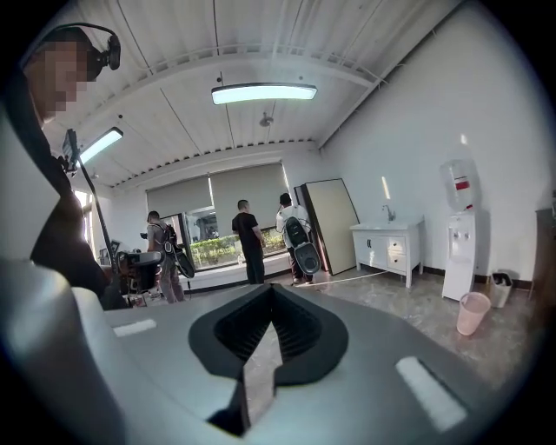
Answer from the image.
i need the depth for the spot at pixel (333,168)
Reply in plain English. The spot at pixel (333,168) lies at roughly 2.89 meters from the camera.
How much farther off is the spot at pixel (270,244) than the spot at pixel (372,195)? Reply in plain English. The additional distance from the camera to the spot at pixel (270,244), beyond the spot at pixel (372,195), is 1.01 meters.
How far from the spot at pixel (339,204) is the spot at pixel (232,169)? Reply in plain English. The actual distance between the spot at pixel (232,169) and the spot at pixel (339,204) is close to 2.54 meters.
